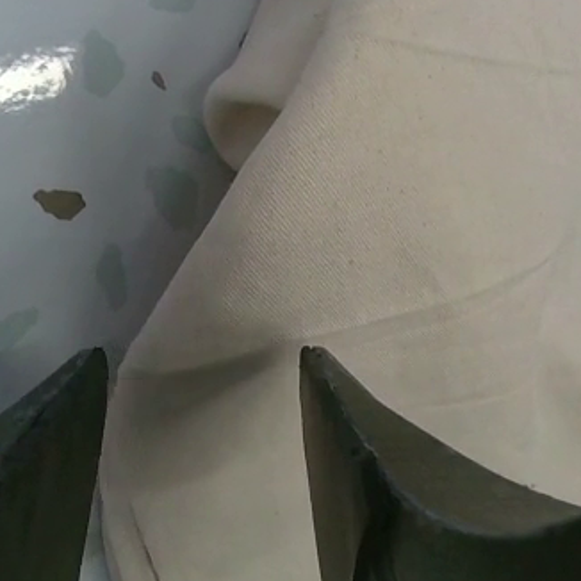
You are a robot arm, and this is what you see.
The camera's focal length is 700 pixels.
**Question:** Should the hand be moved left or right to match up with the cloth at (x=519, y=193)? Tell me briefly.
**Answer:** The answer is right.

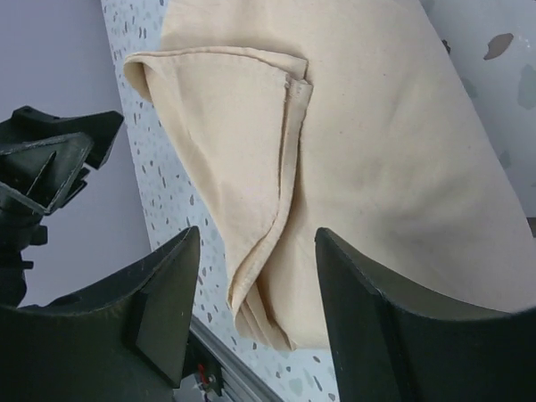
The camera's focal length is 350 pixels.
**Question:** Should the hand be moved left or right to match up with the cloth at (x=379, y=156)? Tell me briefly.
**Answer:** The answer is right.

